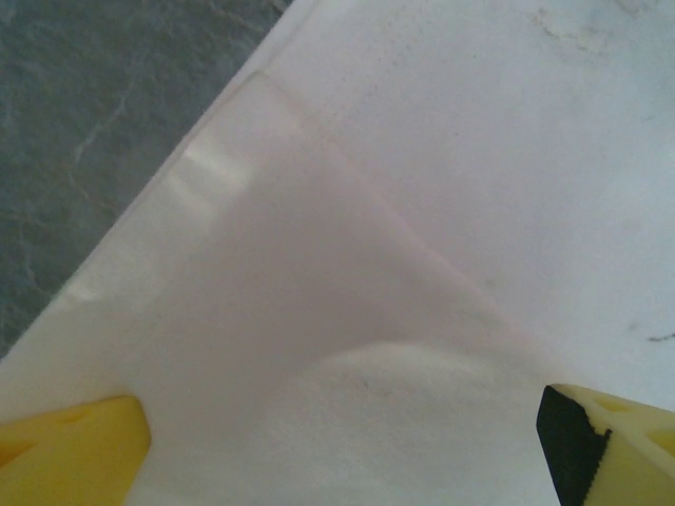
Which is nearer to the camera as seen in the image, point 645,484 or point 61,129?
point 645,484

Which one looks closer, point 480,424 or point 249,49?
point 249,49

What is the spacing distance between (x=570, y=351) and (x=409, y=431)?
0.161ft

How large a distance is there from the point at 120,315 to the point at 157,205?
0.026m

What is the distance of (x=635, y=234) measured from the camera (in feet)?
0.362

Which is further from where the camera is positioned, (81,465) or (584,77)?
(584,77)

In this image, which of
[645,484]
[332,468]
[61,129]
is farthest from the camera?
[332,468]

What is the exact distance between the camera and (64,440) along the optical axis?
0.071m

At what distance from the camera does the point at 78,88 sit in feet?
0.277

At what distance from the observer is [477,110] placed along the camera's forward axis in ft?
0.324

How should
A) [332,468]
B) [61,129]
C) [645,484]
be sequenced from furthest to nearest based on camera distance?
1. [332,468]
2. [61,129]
3. [645,484]

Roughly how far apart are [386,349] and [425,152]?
4.9 centimetres

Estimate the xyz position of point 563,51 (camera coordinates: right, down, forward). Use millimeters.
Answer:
(57, -50, 100)

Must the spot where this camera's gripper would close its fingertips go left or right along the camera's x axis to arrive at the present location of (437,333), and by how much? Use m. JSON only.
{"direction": "right", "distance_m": 0.025}

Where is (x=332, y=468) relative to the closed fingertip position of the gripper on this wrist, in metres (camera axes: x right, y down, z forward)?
(-0.001, 0.020, 0.012)

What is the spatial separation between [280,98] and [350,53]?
0.019 meters

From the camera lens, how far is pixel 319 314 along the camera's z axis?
0.099 meters

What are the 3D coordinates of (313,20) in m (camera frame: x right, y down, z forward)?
(-0.004, -0.051, 0.090)

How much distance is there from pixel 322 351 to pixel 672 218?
10.1 centimetres

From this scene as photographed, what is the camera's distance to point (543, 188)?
0.104 m

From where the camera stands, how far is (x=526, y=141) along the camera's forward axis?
0.334 ft

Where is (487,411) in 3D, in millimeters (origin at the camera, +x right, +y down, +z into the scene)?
(42, 42, 110)

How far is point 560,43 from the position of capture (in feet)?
0.328

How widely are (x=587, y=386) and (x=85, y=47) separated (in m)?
0.148

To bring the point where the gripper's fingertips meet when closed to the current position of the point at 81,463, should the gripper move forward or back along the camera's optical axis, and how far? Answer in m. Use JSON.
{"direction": "back", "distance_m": 0.019}

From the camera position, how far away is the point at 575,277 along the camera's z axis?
10.9 cm

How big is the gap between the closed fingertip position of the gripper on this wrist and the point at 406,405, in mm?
22
